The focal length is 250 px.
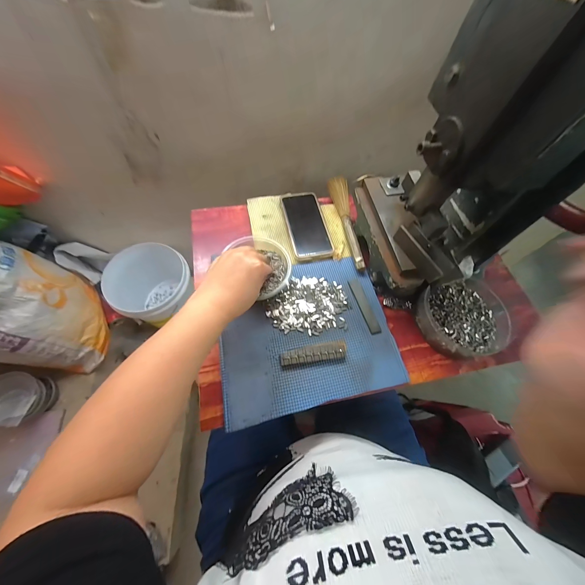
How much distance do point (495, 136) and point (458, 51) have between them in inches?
4.68

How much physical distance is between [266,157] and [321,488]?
2.157 feet

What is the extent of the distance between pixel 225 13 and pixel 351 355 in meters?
0.570

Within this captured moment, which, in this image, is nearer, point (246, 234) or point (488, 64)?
point (488, 64)

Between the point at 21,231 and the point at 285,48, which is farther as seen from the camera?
the point at 21,231

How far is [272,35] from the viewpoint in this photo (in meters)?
0.410

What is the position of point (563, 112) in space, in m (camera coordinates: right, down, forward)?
(0.209, -0.139, 0.190)

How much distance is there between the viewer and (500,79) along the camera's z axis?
0.222 metres

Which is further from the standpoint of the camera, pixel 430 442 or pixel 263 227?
pixel 430 442

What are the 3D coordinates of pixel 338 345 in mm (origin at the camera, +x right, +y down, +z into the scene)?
(71, 83, 382)

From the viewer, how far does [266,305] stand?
1.334 feet

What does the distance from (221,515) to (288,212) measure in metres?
0.536

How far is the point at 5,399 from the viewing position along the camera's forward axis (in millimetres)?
692

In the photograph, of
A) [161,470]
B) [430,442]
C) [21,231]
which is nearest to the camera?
[430,442]

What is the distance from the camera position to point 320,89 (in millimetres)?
482

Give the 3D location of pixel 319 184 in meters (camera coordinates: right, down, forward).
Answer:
(0.073, -0.295, 0.674)

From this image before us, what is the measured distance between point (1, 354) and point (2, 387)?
0.122 m

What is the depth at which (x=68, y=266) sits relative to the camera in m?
0.756

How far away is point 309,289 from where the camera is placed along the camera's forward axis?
1.383 ft

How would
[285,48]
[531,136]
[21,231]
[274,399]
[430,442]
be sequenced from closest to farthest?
[531,136], [274,399], [285,48], [430,442], [21,231]

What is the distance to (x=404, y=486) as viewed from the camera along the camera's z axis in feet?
0.729

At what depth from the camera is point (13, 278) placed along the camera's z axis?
60.7 cm

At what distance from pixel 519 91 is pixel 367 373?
351 millimetres
